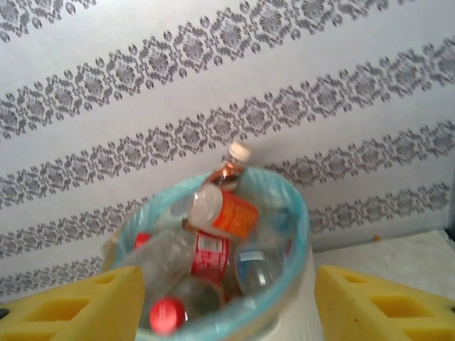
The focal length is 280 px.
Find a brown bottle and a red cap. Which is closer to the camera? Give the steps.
Brown bottle: at (226, 177), depth ≈ 40.6 cm
Red cap: at (166, 316), depth ≈ 24.7 cm
Compare the depths: 24.7 < 40.6
Answer: red cap
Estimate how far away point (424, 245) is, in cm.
55.0
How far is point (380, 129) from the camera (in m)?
0.477
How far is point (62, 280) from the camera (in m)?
0.740
